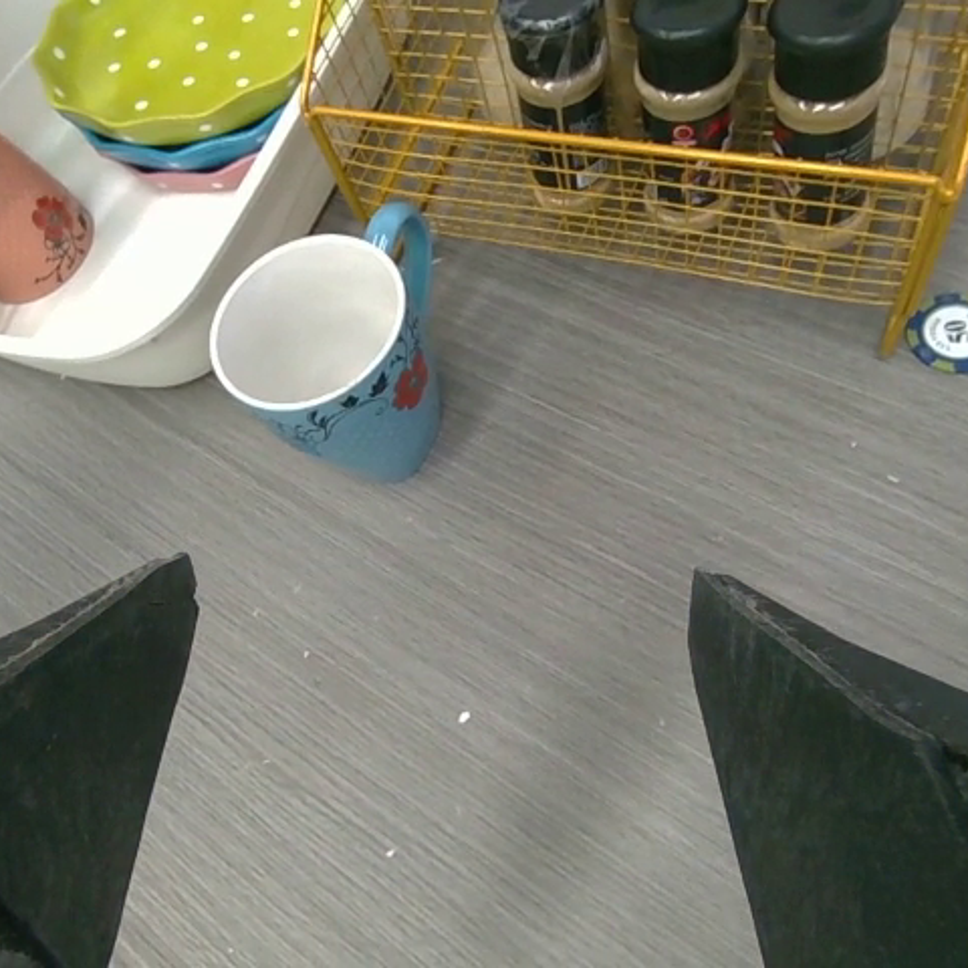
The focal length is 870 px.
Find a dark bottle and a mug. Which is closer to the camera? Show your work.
Dark bottle: at (690, 65), depth ≈ 31.3 cm
Mug: at (321, 357), depth ≈ 38.7 cm
Comparison: 31.3 < 38.7
Closer: dark bottle
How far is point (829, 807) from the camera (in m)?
0.094
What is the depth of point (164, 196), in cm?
54.1
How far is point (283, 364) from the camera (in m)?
0.375
